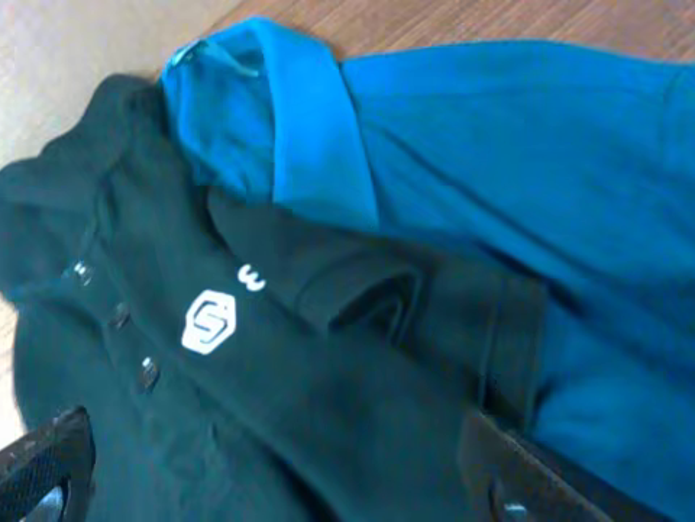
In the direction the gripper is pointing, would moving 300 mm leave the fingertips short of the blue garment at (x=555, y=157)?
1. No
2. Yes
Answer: 1
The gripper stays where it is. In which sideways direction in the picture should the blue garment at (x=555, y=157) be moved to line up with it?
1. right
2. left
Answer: 2
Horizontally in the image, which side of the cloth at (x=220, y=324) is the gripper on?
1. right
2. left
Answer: 1
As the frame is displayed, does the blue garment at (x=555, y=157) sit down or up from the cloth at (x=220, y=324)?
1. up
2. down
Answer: 1
